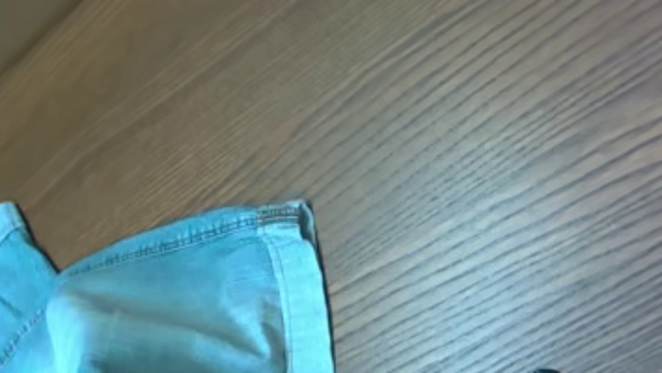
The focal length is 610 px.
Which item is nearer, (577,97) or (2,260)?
(577,97)

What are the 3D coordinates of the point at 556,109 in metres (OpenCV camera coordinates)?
(0.134, -0.047, 0.385)

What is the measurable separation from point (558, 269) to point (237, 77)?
0.269 meters

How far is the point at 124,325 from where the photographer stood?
1.537 feet

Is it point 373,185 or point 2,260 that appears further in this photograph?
point 2,260

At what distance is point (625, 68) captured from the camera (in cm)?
37.5

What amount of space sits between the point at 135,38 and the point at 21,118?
0.498ft

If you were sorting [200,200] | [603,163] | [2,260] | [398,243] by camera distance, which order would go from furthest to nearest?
[2,260]
[200,200]
[398,243]
[603,163]

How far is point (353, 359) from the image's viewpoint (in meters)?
0.399

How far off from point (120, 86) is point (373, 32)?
0.774 ft

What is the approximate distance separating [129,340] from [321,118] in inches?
9.02

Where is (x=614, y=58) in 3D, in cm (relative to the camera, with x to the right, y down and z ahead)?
(16.5, -7.5, 37.9)

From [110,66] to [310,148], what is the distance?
0.225m

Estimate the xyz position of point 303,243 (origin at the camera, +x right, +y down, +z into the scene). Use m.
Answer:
(-0.021, 0.039, 0.423)

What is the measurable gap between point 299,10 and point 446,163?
6.71 inches

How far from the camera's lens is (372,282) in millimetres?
404

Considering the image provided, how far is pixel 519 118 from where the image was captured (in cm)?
39.2

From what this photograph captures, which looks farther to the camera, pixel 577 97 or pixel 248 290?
pixel 248 290

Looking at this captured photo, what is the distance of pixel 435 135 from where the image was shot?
409 mm

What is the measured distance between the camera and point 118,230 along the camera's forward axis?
1.616 ft

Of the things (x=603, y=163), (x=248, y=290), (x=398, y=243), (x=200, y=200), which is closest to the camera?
(x=603, y=163)

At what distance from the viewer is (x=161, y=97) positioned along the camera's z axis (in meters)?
0.504

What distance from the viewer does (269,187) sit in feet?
1.467
